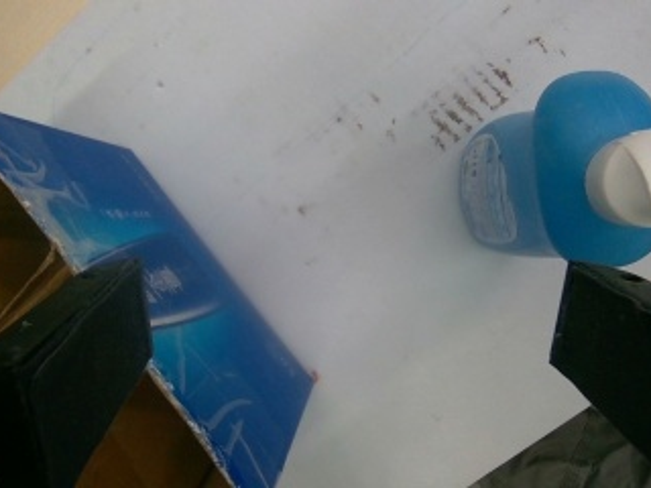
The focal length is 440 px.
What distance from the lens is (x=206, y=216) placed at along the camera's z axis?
0.36m

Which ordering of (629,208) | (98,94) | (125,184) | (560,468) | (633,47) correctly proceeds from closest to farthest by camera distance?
(629,208) < (125,184) < (633,47) < (98,94) < (560,468)

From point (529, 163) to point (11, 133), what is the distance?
25.5cm

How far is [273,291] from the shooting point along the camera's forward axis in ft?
1.17

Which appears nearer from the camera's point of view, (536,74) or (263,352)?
(263,352)

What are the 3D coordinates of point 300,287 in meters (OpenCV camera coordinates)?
(-0.021, 0.035, 0.356)

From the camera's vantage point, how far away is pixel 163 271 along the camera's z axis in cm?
26.3

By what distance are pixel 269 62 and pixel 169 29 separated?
3.44 inches

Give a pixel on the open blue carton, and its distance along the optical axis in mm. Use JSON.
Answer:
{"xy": [180, 306], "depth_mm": 252}

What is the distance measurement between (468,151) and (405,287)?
0.11 m

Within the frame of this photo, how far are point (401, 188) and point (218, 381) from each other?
0.20m

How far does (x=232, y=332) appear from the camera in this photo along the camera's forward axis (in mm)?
291

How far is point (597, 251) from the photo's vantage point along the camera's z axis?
0.592ft

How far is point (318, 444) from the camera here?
0.36 m

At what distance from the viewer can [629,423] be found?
79 mm

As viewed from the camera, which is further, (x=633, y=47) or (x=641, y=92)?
(x=633, y=47)

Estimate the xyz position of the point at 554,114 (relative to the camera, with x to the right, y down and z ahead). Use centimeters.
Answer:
(9.3, -5.3, 18.4)

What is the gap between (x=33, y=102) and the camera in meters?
0.36
